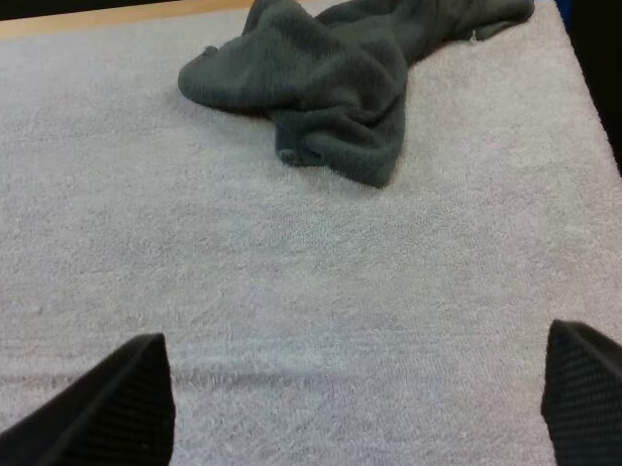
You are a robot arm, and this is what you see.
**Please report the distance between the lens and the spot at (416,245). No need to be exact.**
approx. 41 cm

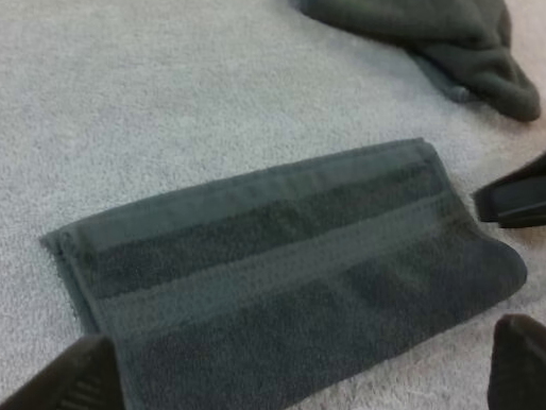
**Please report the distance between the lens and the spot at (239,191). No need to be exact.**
approx. 40 cm

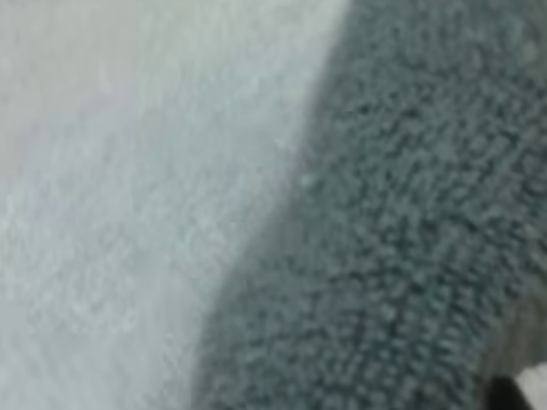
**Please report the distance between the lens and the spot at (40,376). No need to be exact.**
approx. 40 cm

